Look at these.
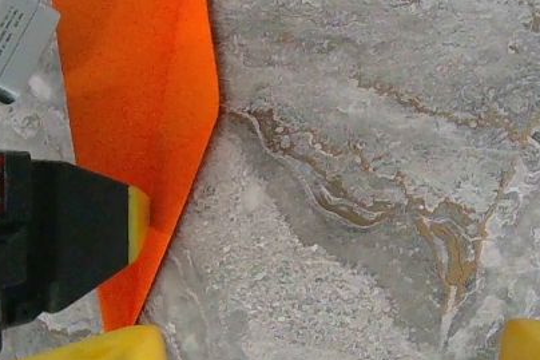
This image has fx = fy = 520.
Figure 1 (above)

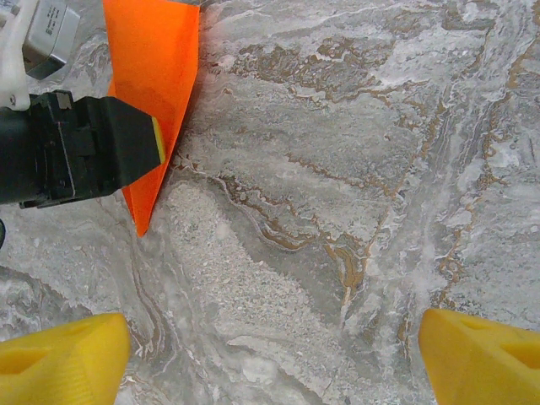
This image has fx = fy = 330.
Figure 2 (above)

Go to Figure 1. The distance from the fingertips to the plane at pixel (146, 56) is 0.216 m.
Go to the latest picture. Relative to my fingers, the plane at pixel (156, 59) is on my left.
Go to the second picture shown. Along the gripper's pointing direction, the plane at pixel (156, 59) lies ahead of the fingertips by 0.222 m.
